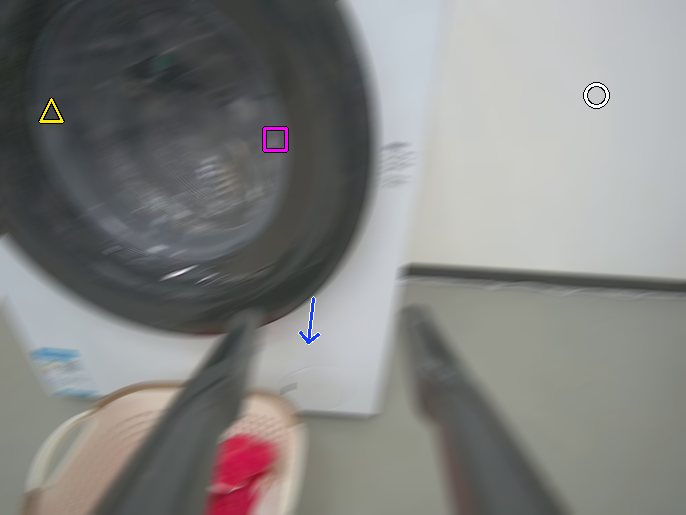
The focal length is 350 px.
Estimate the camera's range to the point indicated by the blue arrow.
0.560 m
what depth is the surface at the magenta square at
0.398 m
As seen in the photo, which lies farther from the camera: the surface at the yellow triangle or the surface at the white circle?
The surface at the white circle
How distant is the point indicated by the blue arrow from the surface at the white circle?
0.884 m
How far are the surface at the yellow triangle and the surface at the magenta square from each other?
0.278 m
